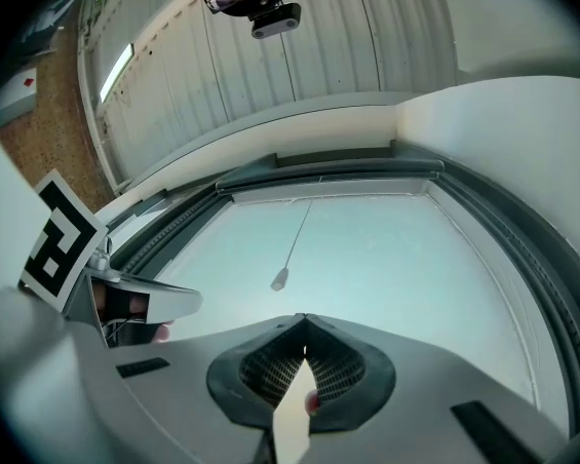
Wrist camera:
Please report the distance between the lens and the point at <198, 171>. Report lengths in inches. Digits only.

59.6

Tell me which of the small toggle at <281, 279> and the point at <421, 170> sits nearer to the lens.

small toggle at <281, 279>

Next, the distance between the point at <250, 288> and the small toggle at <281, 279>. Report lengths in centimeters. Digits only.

5.8

